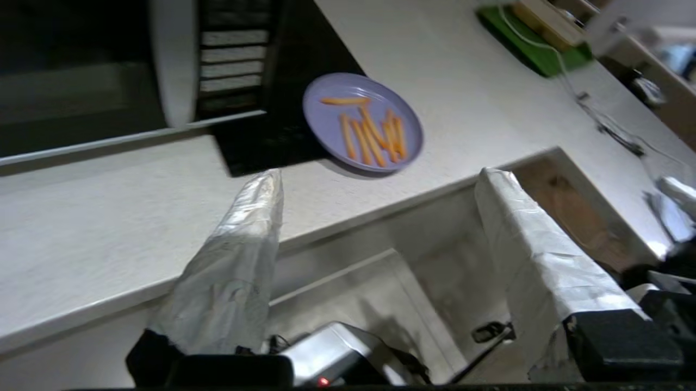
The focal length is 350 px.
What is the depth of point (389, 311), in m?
1.172
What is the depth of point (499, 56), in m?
0.831
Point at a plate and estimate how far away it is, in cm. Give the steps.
Location: (326, 119)
Endpoints: (304, 91), (418, 153)
Apparent span = sqrt((418 - 304)^2 + (153 - 91)^2) = 130 px
Real span: about 19.6 cm
Depth = focal length * real span / apparent span = 350 * 19.6 / 130 = 52.8 cm
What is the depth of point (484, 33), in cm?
87.1
